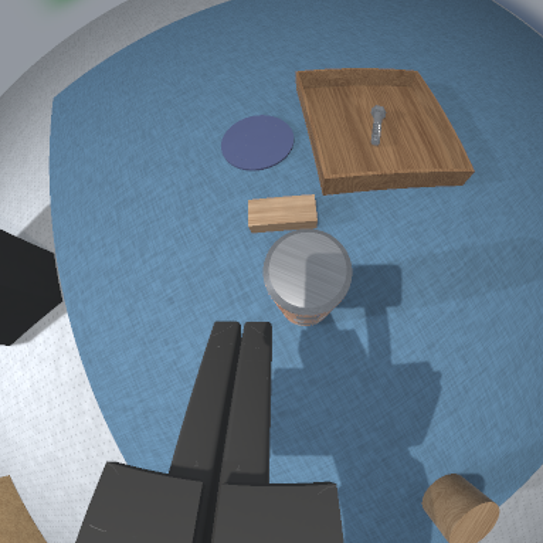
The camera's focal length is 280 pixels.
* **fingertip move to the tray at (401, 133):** Right: 185 mm / up: 96 mm / forward: 306 mm
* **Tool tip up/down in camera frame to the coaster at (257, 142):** Up
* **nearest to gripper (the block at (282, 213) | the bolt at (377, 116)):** The block
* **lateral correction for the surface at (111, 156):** Left
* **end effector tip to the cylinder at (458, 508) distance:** 289 mm
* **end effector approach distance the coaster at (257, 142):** 310 mm
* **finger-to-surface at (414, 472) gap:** 300 mm
